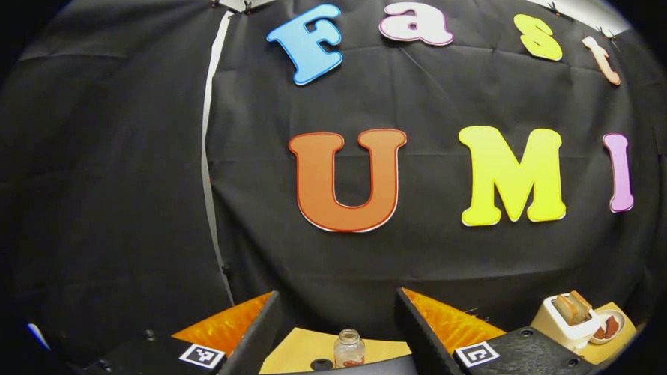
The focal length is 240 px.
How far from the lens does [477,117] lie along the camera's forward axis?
533 millimetres

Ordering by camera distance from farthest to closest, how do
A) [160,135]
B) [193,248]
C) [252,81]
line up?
[252,81] → [193,248] → [160,135]

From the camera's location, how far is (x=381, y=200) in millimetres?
596

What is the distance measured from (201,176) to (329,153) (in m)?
0.403

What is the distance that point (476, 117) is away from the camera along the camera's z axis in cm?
53.3

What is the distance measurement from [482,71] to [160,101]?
946 mm

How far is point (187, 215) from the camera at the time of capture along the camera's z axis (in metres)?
0.616

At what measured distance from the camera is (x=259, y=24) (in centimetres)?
67.3

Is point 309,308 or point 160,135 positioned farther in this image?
point 309,308

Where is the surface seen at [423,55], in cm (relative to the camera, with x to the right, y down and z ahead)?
(25.2, -43.4, 55.4)

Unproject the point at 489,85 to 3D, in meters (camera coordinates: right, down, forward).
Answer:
(0.435, -0.333, 0.511)

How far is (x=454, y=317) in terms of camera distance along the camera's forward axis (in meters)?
0.095

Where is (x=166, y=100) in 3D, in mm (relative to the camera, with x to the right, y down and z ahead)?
(-507, -301, 548)

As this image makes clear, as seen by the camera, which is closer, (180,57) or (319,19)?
(180,57)

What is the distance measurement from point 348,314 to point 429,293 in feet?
0.808

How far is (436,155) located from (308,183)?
34.7 cm

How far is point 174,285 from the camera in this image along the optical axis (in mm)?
545

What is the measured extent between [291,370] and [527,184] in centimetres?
81.5

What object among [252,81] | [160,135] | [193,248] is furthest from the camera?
[252,81]

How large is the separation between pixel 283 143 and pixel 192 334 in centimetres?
62.9

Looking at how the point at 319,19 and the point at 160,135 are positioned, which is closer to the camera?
the point at 160,135

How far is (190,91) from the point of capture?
24.09 inches

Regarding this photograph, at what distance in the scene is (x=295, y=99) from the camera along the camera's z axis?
2.153 ft
